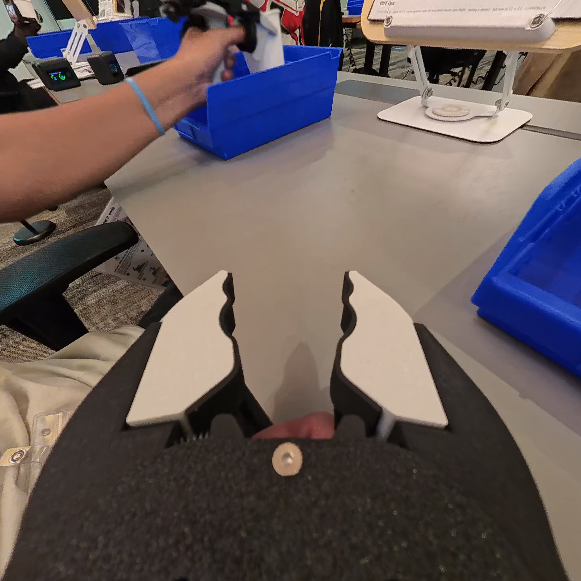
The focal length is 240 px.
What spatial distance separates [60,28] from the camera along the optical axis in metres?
2.684

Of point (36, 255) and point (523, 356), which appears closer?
point (523, 356)

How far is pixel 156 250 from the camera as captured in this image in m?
0.280

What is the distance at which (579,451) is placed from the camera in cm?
13.7

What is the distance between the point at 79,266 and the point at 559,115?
2.653 ft

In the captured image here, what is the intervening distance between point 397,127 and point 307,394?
50.5cm

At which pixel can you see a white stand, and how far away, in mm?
[456, 116], 434 mm

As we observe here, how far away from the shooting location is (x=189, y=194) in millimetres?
356

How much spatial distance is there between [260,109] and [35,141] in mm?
301

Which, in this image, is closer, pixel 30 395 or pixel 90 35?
pixel 30 395

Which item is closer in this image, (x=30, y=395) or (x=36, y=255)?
(x=30, y=395)

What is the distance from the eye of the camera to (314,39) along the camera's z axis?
1.238 meters

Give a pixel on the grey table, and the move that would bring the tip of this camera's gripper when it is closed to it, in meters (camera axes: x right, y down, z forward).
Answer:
(314,204), offset (0.032, -0.101, 0.170)

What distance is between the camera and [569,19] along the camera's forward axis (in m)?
0.265

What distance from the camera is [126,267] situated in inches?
29.52

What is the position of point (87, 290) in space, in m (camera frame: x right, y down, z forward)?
(-1.071, 0.002, 1.285)

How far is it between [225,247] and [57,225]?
7.133ft

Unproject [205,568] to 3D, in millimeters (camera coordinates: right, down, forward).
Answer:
(-13, 42, 37)

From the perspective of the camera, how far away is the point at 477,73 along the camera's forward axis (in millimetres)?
2610

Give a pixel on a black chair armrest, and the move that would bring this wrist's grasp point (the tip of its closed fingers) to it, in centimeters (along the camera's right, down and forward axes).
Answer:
(63, 260), offset (-31.7, -3.2, 19.7)
